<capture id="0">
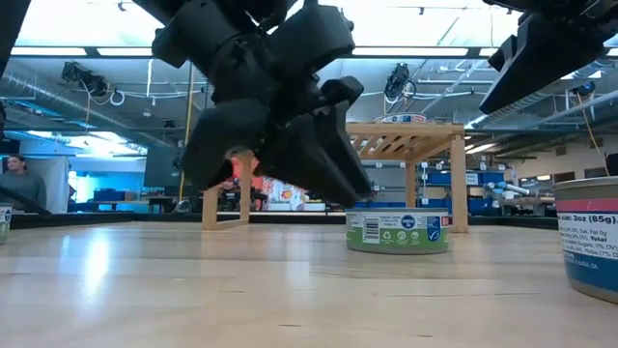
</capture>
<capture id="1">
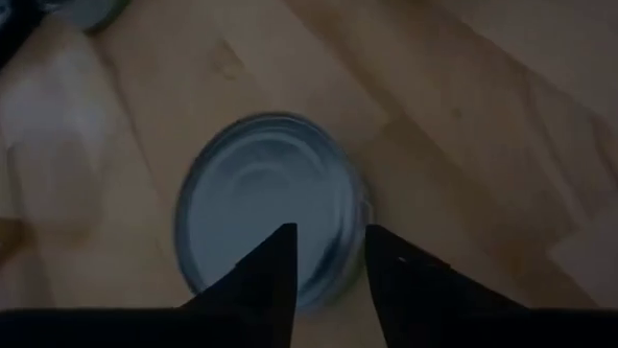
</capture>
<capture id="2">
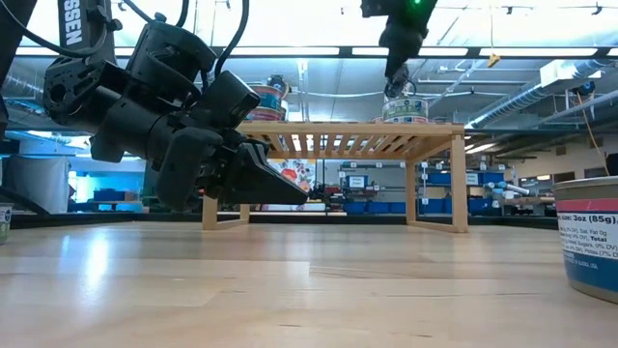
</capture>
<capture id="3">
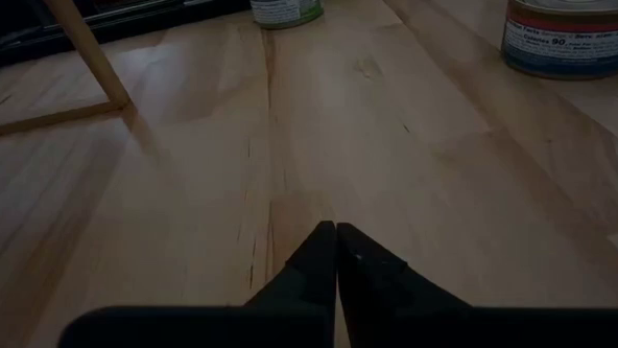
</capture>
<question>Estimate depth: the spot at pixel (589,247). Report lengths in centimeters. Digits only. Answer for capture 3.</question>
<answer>13.2</answer>
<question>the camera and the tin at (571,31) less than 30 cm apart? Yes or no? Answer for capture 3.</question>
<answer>yes</answer>
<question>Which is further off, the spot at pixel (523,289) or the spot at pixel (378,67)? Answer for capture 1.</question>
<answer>spot at pixel (378,67)</answer>
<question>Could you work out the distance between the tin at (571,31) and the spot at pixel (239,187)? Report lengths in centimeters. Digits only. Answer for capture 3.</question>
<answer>21.5</answer>
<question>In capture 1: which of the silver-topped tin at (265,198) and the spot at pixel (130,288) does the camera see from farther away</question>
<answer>spot at pixel (130,288)</answer>
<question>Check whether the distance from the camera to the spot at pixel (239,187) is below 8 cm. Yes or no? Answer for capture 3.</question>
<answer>no</answer>
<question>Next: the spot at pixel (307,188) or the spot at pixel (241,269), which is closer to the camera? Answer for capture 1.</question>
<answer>spot at pixel (241,269)</answer>
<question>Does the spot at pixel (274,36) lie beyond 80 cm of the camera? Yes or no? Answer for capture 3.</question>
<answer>no</answer>
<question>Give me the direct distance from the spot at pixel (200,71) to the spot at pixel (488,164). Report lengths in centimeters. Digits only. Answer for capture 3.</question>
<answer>27.1</answer>
